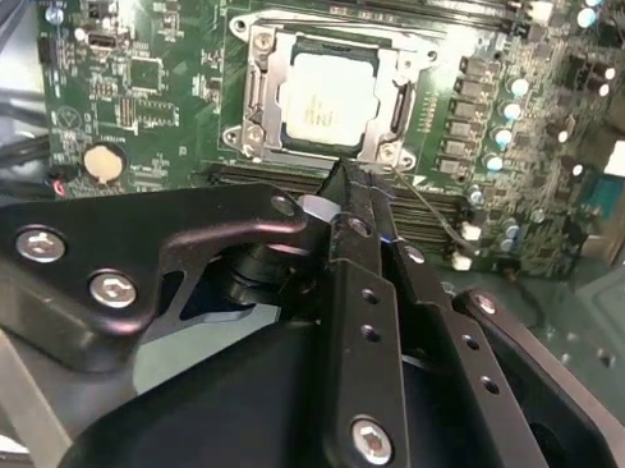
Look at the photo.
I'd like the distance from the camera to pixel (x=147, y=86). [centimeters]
25.3 cm.
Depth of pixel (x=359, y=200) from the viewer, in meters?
0.139 m.
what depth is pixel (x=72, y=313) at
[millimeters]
65 mm.
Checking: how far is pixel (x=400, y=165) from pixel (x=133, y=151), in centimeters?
14.3 cm.
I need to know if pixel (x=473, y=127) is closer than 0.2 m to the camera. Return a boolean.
False
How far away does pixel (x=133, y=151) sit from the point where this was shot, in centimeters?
27.1 cm.
